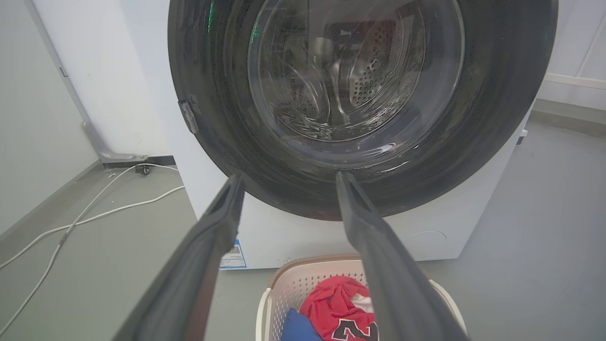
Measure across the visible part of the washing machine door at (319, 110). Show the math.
True size ≈ 48.0 cm
Endpoints: (181, 110), (527, 110)
Size in pixels = 527 - 181 = 346 px
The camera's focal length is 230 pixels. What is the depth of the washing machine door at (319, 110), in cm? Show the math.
Depth = focal length * true size / size in pixels = 230 * 48.0 / 346 = 31.9 cm
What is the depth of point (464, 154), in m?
0.350
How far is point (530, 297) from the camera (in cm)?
49.5
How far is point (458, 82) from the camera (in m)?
0.318
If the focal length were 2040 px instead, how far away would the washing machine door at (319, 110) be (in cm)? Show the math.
Depth = focal length * true size / size in pixels = 2040 * 48.0 / 346 = 283.0 cm
